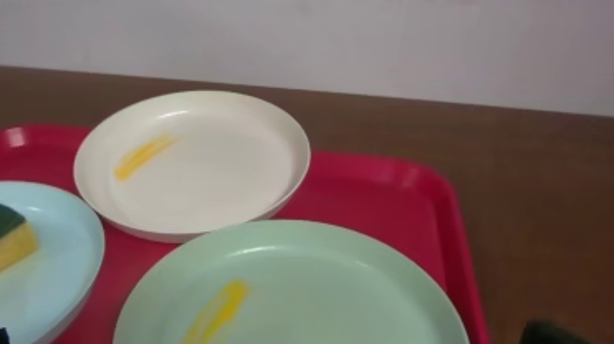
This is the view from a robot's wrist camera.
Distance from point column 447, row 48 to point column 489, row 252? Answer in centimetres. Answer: ~26.9 centimeters
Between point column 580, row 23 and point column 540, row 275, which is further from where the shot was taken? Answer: Point column 580, row 23
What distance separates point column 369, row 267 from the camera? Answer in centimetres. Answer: ~35.6 centimeters
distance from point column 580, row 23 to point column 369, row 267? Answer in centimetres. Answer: ~37.5 centimeters
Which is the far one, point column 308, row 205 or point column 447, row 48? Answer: Point column 447, row 48
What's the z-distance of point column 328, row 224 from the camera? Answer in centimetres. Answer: ~37.5 centimeters
